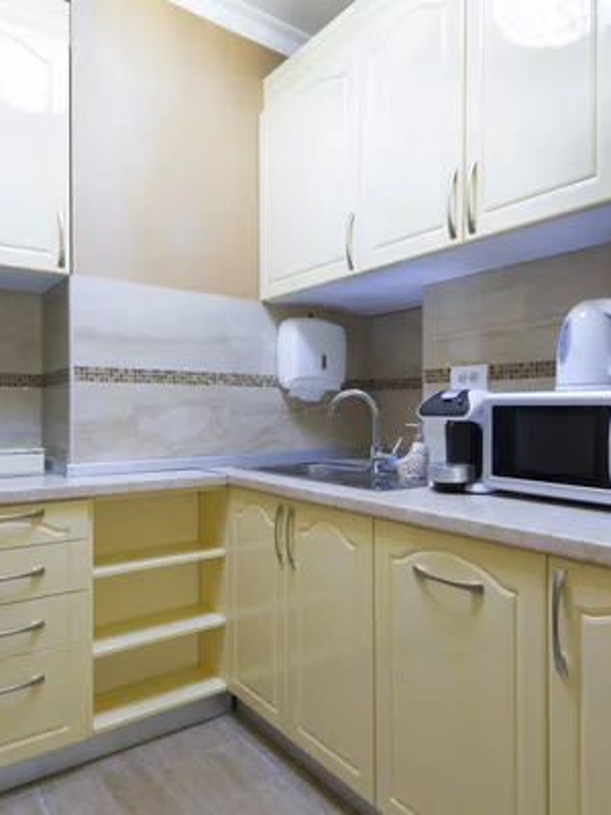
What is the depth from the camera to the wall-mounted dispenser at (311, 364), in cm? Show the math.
Opposite edges: (309, 317), (309, 402)
Actual size across the view ~ 35.5 cm
Apparent size = 402 - 317 = 85 px
Focal length ~ 570 px
Distance from the camera = focal length * actual size / apparent size = 570 * 35.5 / 85 = 238.1 cm
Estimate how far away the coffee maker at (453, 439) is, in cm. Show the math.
Opposite edges: (466, 388), (466, 488)
Actual size across the view ~ 26.8 cm
Apparent size = 488 - 388 = 100 px
Distance from the camera = focal length * actual size / apparent size = 570 * 26.8 / 100 = 152.8 cm
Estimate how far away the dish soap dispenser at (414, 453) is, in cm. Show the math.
Opposite edges: (414, 423), (410, 481)
Actual size across the view ~ 18.9 cm
Apparent size = sqrt((414 - 410)**2 + (481 - 423)**2) = 58 px
Distance from the camera = focal length * actual size / apparent size = 570 * 18.9 / 58 = 185.7 cm
